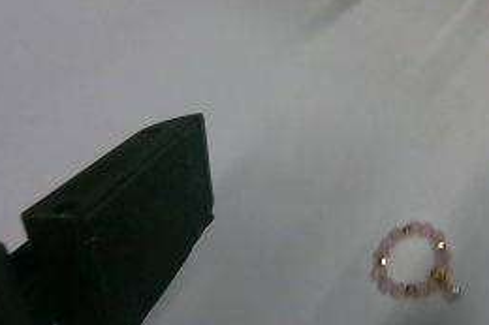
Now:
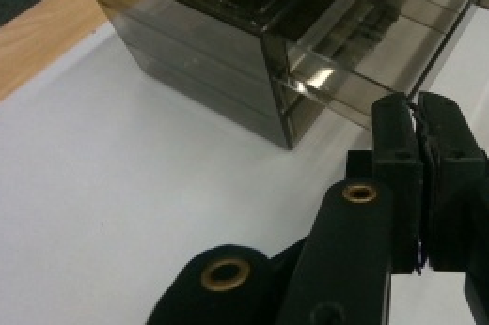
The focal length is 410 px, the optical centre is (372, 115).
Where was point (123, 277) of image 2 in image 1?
[116, 51]
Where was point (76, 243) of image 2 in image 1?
[71, 22]
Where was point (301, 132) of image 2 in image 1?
out of view
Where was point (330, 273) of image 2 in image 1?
on the gripper
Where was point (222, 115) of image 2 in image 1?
out of view
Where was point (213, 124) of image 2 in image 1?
out of view
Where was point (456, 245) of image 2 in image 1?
on the gripper
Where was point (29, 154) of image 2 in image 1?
out of view
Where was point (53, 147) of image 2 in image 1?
out of view
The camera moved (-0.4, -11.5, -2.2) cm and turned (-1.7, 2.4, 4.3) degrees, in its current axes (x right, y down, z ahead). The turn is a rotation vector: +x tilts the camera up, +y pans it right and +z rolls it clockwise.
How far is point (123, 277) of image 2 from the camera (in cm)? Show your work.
Same point in image 1: (116, 51)
Lens distortion: small
Without the rotation = (116, 51) rotated by (1.7, -2.4, -4.3) degrees = (86, 57)
Parallax in y = 57 - 277 = -220 px
Pixels from centre = 57 - 115 = -58 px
Depth = (focal length * move down - pixels from centre * move ahead) / parallax = (410 * (-11.5) - (-58) * (-2.2)) / (-220) = (-4715 - 127.6) / (-220) = -4842.6 / (-220) = 22.0 cm
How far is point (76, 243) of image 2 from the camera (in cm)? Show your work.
Same point in image 1: (71, 22)
Lens distortion: small
Without the rotation = (71, 22) rotated by (1.7, -2.4, -4.3) degrees = (35, 30)
Parallax in y = 30 - 243 = -213 px
Pixels from centre = 30 - 115 = -85 px
Depth = (focal length * move down - pixels from centre * move ahead) / parallax = (410 * (-11.5) - (-85) * (-2.2)) / (-213) = (-4715 - 187) / (-213) = -4902 / (-213) = 23.0 cm
